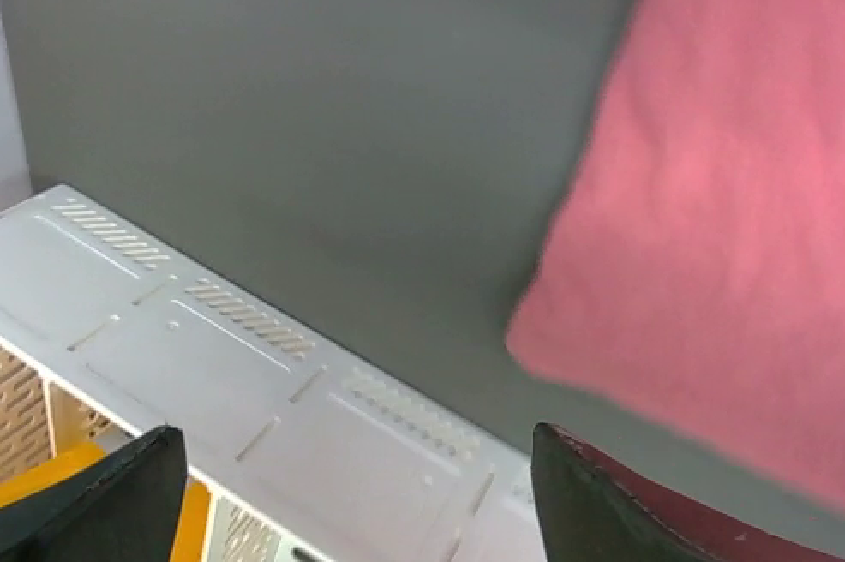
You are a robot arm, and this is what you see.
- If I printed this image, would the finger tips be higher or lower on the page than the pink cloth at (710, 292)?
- Lower.
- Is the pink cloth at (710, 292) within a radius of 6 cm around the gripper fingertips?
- No.
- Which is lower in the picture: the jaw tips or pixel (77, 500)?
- Pixel (77, 500).
